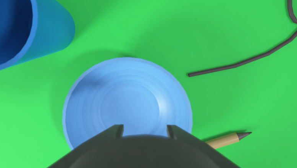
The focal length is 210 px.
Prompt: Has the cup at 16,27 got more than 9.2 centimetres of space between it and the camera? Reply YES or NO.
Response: YES

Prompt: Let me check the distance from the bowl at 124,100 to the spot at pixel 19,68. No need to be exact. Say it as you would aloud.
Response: twelve centimetres

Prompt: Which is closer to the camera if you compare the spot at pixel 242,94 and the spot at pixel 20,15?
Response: the spot at pixel 20,15

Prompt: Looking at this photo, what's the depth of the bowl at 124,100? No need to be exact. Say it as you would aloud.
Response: twenty-four centimetres

